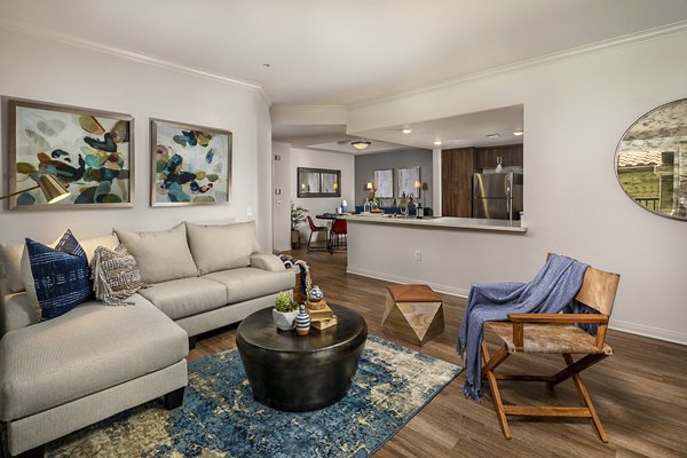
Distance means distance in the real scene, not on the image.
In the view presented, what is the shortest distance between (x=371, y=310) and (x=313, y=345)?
1.98m

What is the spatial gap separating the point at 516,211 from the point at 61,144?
21.7ft

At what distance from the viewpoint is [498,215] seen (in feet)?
21.1

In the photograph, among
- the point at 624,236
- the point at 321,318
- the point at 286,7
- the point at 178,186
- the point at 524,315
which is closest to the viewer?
the point at 524,315

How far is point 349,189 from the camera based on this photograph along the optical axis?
412 inches

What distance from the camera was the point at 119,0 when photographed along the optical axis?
2.58 m

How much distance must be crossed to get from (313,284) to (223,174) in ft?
6.17

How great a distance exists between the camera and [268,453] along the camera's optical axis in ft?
5.74

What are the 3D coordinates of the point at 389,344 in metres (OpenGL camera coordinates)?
(0.39, -0.96, -3.03)

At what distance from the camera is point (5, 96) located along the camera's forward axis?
9.37 ft

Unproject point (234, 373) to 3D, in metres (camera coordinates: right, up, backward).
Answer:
(-0.76, -1.00, -2.53)

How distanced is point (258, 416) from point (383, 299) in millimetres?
2523

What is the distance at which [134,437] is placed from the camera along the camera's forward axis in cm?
187

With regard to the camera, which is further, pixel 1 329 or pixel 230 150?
pixel 230 150

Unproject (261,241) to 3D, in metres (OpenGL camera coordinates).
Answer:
(-1.11, -0.16, -4.93)

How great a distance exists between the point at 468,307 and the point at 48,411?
2439 millimetres

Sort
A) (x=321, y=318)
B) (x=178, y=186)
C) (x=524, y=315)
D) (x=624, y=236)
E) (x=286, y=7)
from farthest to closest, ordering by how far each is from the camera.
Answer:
(x=178, y=186) > (x=624, y=236) > (x=286, y=7) > (x=321, y=318) > (x=524, y=315)

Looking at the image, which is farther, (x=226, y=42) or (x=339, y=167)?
(x=339, y=167)

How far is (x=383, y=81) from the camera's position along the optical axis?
435 centimetres

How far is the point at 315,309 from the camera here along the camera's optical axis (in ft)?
7.44

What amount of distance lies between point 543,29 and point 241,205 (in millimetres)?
3578

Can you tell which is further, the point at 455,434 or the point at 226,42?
the point at 226,42

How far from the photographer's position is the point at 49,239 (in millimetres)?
3129
